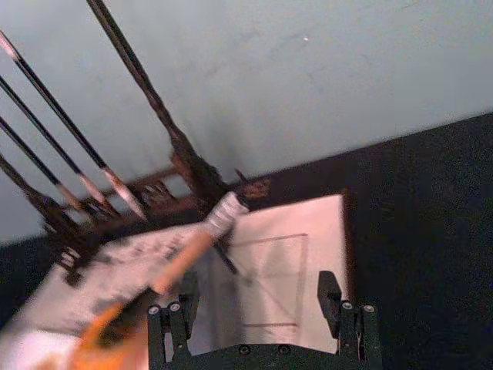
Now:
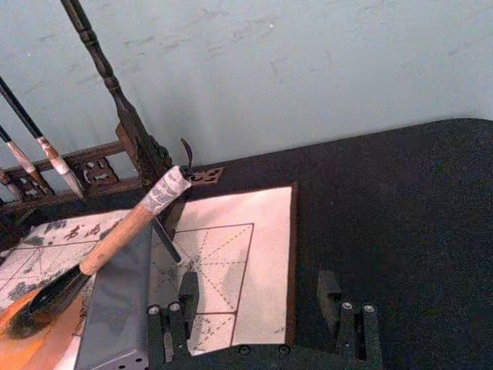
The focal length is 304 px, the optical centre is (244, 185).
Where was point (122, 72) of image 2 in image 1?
[170, 98]
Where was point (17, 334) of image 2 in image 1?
[102, 345]
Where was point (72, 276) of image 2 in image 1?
[143, 293]
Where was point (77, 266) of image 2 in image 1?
[147, 284]
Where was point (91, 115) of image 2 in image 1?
[144, 140]
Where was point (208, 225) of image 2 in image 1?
[261, 237]
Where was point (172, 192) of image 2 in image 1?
[231, 217]
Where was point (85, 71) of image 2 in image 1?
[137, 103]
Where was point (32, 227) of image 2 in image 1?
[101, 246]
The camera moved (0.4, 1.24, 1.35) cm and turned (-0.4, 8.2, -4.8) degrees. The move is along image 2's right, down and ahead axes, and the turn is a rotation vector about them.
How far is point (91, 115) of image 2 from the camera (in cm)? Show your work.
In image 1: (144, 140)
Lens distortion: small
Corrected for the turn = (144, 140) rotated by (0.4, -8.2, 4.8) degrees = (98, 124)
Disparity in y = 124 − 115 = 9 px, too small to triangulate
Estimated depth ≈ 43.5 cm
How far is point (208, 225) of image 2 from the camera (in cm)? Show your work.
In image 1: (261, 237)
Lens distortion: small
Corrected for the turn = (261, 237) rotated by (0.4, -8.2, 4.8) degrees = (213, 234)
Disparity in y = 234 − 225 = 9 px, too small to triangulate
Estimated depth ≈ 32.8 cm
